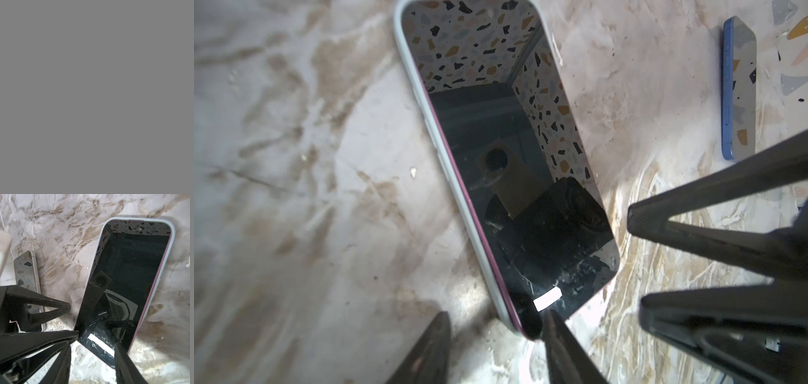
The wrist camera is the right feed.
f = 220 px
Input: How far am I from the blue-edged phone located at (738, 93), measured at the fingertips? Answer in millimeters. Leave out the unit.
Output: 346
